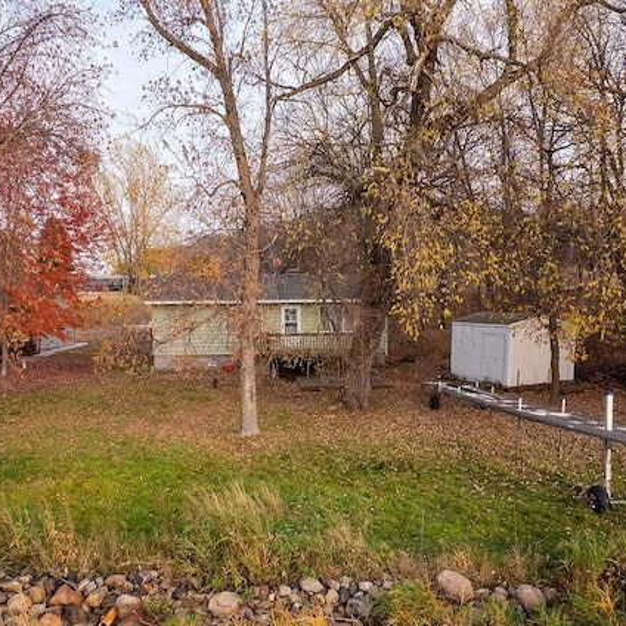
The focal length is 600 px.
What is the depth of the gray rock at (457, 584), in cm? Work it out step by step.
Endpoints: (436, 586), (473, 587)
Physical size ≈ 31.4 cm
Size in pixels = √((473 - 436)² + (587 - 586)²) = 37 px
Distance from the camera = focal length · physical size / size in pixels = 600 · 31.4 / 37 = 509.2 cm
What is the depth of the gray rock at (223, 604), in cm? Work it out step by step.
Endpoints: (207, 603), (243, 603)
Physical size ≈ 31.6 cm
Size in pixels = 243 - 207 = 36 px
Distance from the camera = focal length · physical size / size in pixels = 600 · 31.6 / 36 = 526.7 cm
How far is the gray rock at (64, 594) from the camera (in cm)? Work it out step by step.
Endpoints: (50, 598), (83, 598)
Physical size ≈ 29.9 cm
Size in pixels = 83 - 50 = 33 px
Distance from the camera = focal length · physical size / size in pixels = 600 · 29.9 / 33 = 543.6 cm
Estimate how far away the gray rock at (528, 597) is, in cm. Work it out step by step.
Endpoints: (514, 596), (545, 597)
Physical size ≈ 26.3 cm
Size in pixels = √((545 - 514)² + (597 - 596)²) = 31 px
Distance from the camera = focal length · physical size / size in pixels = 600 · 26.3 / 31 = 509.0 cm
